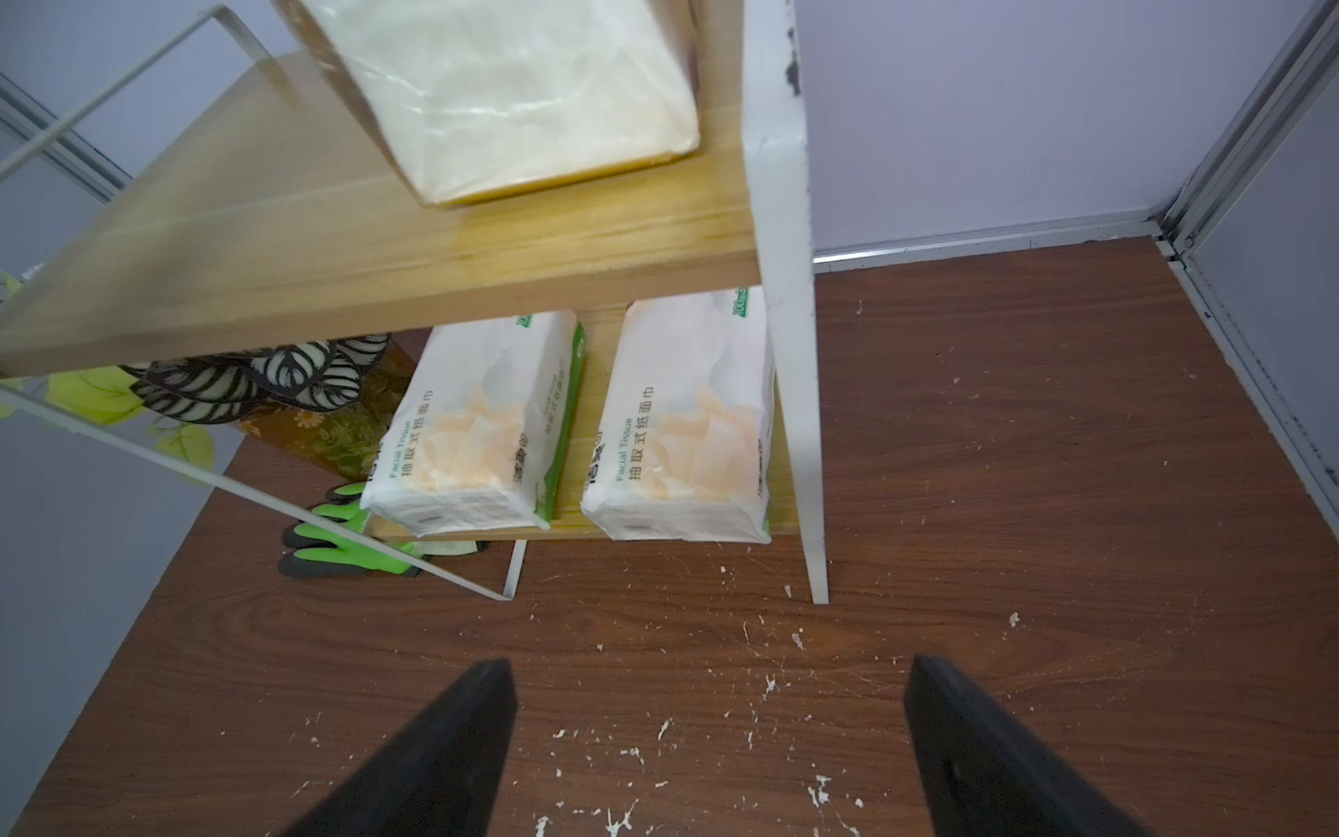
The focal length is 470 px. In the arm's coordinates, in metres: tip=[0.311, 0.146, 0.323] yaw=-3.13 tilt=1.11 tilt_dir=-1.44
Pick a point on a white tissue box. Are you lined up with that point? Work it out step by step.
White tissue box: at (467, 472)
Where the gripper would land if it went straight down: (793, 761)
Error right in the picture ~ -0.145 m
Error up in the picture ~ 0.109 m
Picture right, in the arm's axes = (cos(yaw), sin(yaw)) = (cos(-3.13), sin(-3.13)) = (-1.000, -0.012)
Picture up, in the arm's axes = (-sin(yaw), cos(yaw)) = (0.012, -1.000)
Move = error right * picture right + error up * picture up = -0.145 * (-1.000, -0.012) + 0.109 * (0.012, -1.000) = (0.146, -0.107) m
New position = tip + move = (0.311, 0.146) + (0.146, -0.107) = (0.457, 0.039) m
Length of the move = sqrt(0.146**2 + (-0.107)**2) = 0.181 m
Lined up (within 0.02 m)? 0.181 >= 0.02, so no
